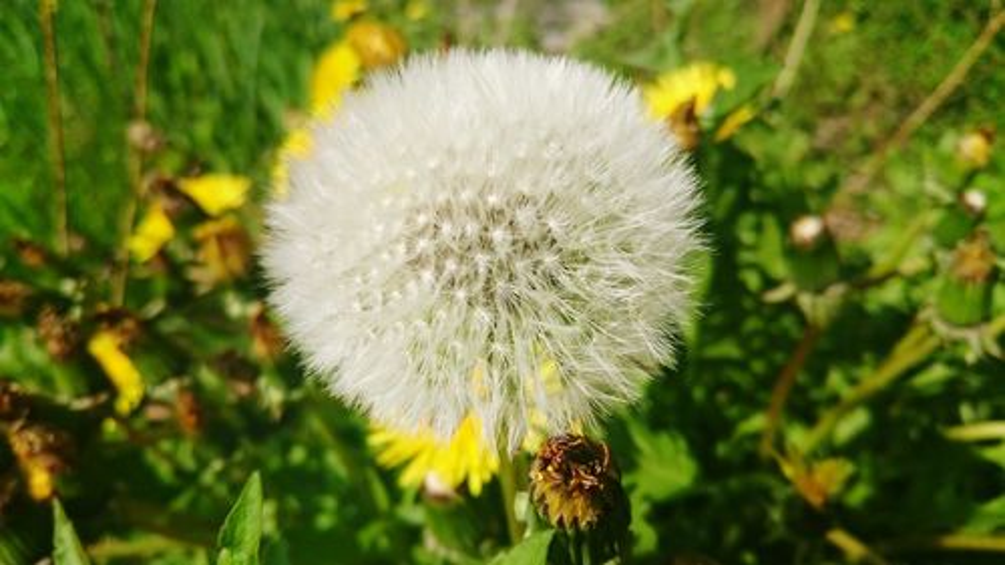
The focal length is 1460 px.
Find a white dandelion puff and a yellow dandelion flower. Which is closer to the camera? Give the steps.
White dandelion puff: pixel (485, 244), depth ~ 17.5 cm
Yellow dandelion flower: pixel (439, 455), depth ~ 21.5 cm
Compare the depths: 17.5 < 21.5
Closer: white dandelion puff
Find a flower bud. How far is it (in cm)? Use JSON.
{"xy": [577, 483], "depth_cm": 16.9}
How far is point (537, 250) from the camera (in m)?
0.174
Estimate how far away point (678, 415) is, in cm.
25.2
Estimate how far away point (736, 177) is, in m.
0.243
